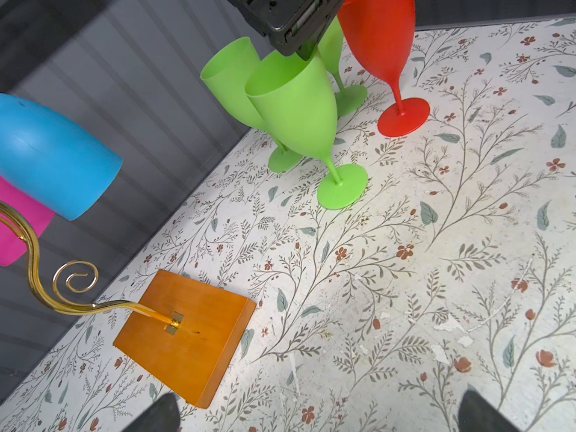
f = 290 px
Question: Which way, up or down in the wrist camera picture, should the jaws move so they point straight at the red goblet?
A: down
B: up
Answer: B: up

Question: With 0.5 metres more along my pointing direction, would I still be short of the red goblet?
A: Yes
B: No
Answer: B: No

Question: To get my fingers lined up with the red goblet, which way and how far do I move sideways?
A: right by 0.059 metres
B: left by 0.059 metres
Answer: A: right by 0.059 metres

